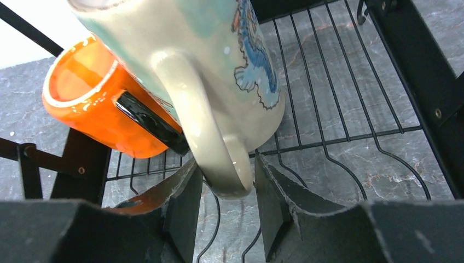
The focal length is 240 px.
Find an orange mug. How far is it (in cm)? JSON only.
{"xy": [94, 98], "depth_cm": 15.7}
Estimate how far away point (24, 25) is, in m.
0.182
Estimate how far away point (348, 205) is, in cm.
18.1
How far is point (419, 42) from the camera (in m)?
0.152
